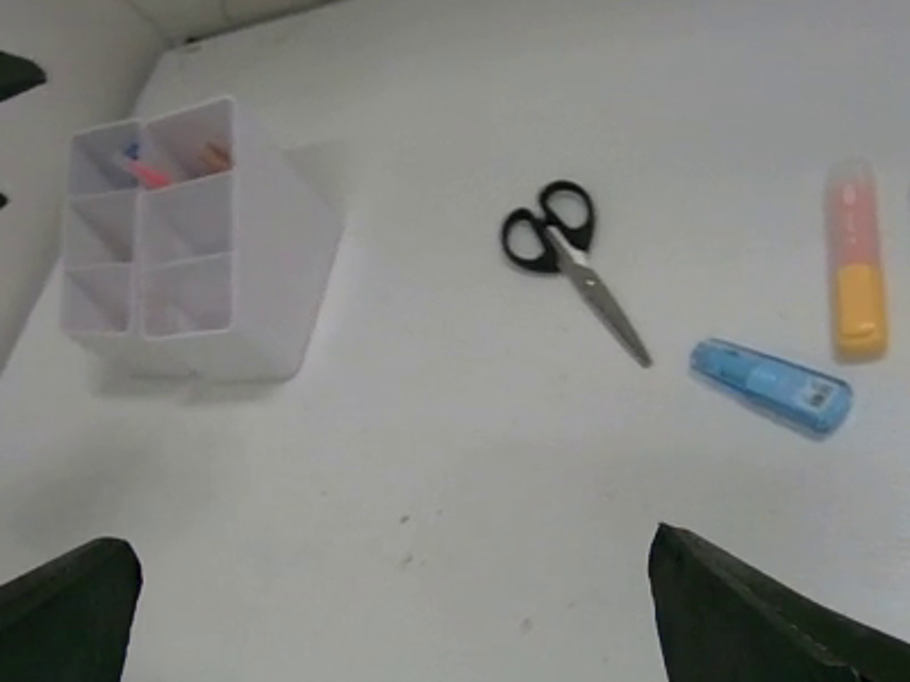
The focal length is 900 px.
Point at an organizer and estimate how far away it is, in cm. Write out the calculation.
Position in the image: (194, 276)
Edge pixels: (190, 373), (211, 101)
Span in the image = √((211 - 190)² + (373 - 101)²) = 273 px
Physical span ≈ 19.2 cm
Distance from the camera = focal length · physical span / span in the image = 900 · 19.2 / 273 = 63.3 cm
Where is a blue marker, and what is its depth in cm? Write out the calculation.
Position in the image: (811, 401)
Edge pixels: (690, 359), (847, 414)
Span in the image = √((847 - 690)² + (414 - 359)²) = 166 px
Physical span ≈ 8.6 cm
Distance from the camera = focal length · physical span / span in the image = 900 · 8.6 / 166 = 46.6 cm
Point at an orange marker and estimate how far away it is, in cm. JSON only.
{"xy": [861, 310], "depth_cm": 43.5}
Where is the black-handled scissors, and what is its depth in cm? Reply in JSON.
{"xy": [563, 237], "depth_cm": 56.8}
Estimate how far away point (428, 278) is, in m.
0.62
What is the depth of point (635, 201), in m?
0.56
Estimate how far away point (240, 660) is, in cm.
56.2
